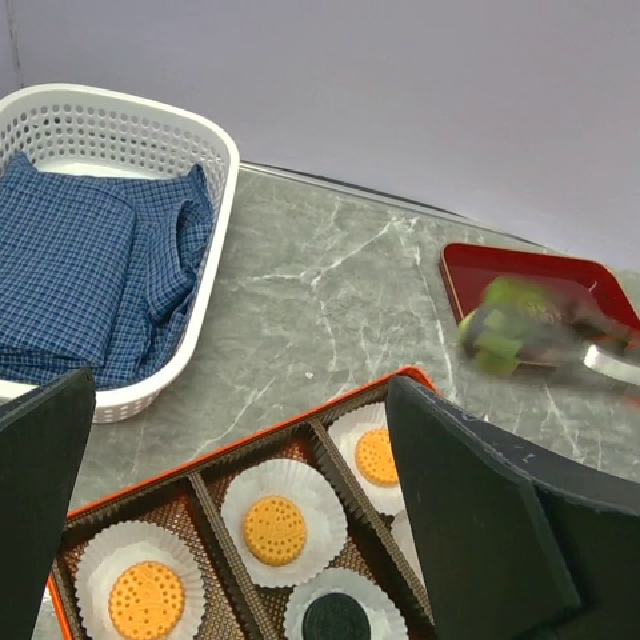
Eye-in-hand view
- Taking the gripper as zero, is the orange cookie at (147,596)'s sideways error toward the camera's right or left?
- left
- If a robot asked for the leftmost of the orange cookie at (147,596) and the black cookie at (334,616) picked the orange cookie at (147,596), did it make a mistake?
- no
- Sideways bump of the black cookie at (334,616) with the gripper: trailing edge is right or left, camera view?
- left
- Is the pixel column number of the blue checked cloth at (72,270) lower than that of the image's centre column?
- yes
